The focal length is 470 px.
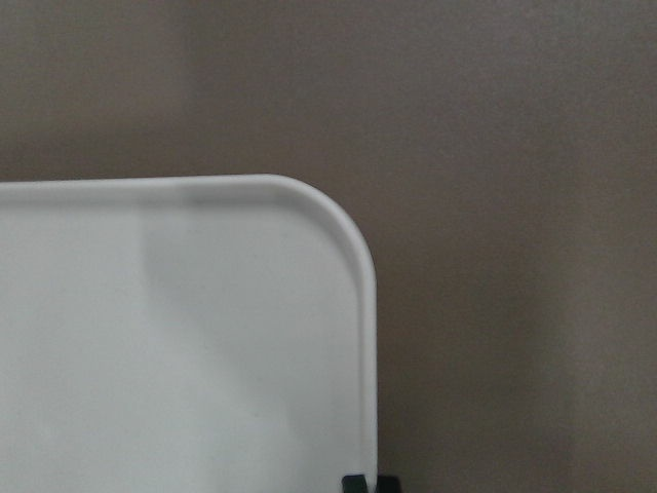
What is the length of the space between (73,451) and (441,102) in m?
0.210

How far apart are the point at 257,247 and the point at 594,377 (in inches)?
5.54

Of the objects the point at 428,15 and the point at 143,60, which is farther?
the point at 143,60

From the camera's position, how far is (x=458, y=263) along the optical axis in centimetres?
18.8

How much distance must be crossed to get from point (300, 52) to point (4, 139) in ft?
0.510

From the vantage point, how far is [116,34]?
21.1 centimetres

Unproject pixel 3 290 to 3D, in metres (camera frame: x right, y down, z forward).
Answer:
(-0.144, 0.020, 0.209)

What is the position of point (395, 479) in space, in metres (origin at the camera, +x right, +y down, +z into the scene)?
(0.024, 0.085, 0.172)

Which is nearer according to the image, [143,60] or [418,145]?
[418,145]

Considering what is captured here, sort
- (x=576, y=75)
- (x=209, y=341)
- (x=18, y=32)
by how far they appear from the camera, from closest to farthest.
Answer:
1. (x=576, y=75)
2. (x=209, y=341)
3. (x=18, y=32)

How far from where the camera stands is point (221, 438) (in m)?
0.192

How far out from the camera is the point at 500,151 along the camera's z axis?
180 mm

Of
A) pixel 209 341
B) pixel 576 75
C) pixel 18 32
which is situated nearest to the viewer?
pixel 576 75

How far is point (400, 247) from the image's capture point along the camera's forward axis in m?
0.193

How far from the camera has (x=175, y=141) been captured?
0.693 ft

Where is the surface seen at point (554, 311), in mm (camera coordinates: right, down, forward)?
(86, 26, 182)

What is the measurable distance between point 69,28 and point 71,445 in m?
0.186

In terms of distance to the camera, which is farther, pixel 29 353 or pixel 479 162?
pixel 29 353

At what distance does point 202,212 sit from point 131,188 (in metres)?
0.033

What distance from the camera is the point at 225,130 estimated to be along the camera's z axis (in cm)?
20.5

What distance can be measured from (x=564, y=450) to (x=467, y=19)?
0.562 ft

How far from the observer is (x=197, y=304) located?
195 mm

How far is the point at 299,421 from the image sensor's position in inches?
7.39
